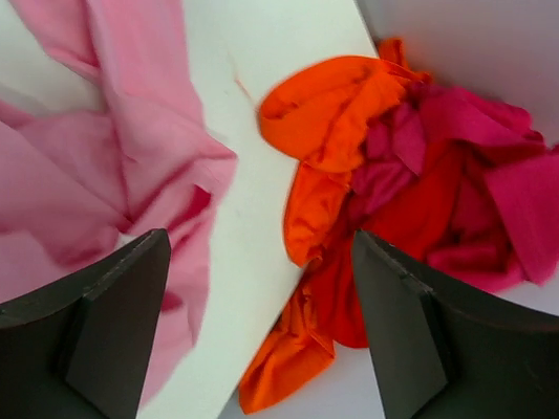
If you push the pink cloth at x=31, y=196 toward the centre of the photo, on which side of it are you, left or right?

Left.

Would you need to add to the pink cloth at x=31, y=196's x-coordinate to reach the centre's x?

Yes.

